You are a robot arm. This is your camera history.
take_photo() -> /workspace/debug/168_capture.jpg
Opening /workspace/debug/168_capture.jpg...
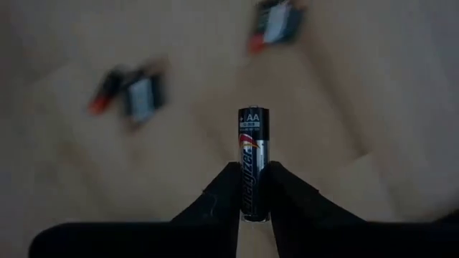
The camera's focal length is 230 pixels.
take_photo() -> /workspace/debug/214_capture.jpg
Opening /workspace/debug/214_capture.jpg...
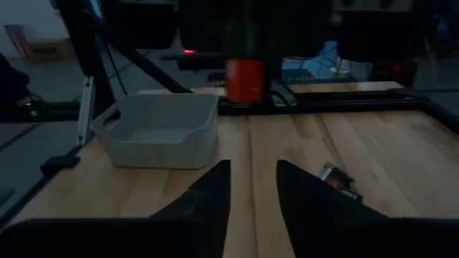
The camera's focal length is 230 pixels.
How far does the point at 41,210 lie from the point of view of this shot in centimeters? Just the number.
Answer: 32.8
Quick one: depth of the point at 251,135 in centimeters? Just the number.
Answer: 46.8
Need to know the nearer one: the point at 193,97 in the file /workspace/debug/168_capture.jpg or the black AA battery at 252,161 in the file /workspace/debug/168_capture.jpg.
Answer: black AA battery at 252,161 in the file /workspace/debug/168_capture.jpg
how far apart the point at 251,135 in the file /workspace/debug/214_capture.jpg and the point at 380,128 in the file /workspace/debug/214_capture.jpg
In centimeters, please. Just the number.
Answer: 25.7
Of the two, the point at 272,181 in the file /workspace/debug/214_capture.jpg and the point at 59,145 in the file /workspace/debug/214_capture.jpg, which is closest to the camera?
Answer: point at 272,181 in the file /workspace/debug/214_capture.jpg
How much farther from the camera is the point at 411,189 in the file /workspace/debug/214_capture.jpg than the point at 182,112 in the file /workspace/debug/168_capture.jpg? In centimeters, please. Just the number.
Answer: 7.8
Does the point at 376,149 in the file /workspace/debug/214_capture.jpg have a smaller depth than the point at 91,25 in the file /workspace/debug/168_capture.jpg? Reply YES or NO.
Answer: NO
